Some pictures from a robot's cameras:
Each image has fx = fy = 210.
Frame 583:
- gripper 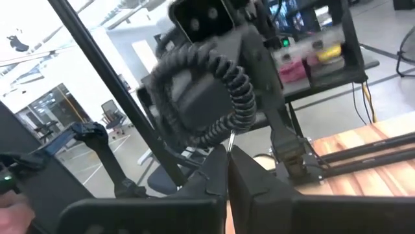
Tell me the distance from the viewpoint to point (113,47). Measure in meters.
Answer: 4.73
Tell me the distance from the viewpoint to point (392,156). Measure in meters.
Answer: 0.54
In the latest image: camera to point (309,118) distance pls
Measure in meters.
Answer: 2.39
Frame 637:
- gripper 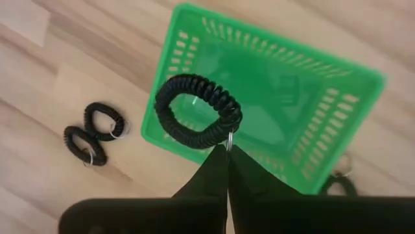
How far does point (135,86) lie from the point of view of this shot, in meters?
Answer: 0.23
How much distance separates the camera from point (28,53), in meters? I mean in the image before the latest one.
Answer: 3.90
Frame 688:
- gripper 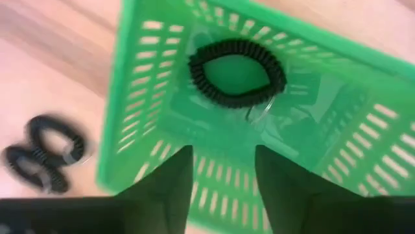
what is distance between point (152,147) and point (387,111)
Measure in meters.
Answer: 0.15
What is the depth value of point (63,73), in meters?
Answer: 0.16
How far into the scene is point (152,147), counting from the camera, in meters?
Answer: 0.15
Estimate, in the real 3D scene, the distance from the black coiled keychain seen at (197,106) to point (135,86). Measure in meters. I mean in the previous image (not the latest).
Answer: 0.07
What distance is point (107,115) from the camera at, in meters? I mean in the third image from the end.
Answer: 4.76
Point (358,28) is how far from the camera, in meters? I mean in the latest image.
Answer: 0.12
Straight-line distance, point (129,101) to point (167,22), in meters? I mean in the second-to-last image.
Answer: 0.10
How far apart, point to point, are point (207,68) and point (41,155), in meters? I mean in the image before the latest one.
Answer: 0.26
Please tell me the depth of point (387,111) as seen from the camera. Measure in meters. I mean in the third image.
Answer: 0.12
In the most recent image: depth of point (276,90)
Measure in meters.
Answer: 0.13
